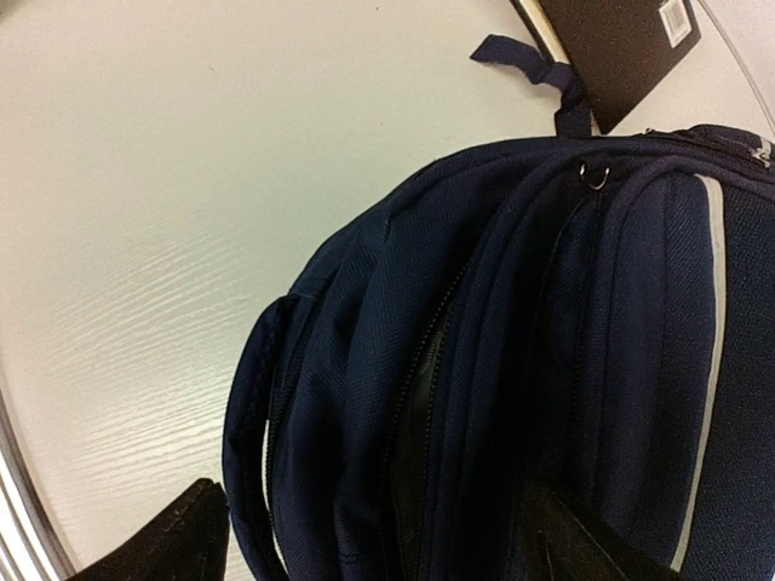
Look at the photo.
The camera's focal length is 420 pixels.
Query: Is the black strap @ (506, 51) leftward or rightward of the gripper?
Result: right
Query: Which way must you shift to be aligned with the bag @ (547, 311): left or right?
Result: right
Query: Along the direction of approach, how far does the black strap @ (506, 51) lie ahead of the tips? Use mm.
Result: 231 mm
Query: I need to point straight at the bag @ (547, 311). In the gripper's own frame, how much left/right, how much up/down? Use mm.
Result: right by 41 mm, up by 39 mm
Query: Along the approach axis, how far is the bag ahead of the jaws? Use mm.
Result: 26 mm
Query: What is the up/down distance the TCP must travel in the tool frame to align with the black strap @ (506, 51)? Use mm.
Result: up by 126 mm
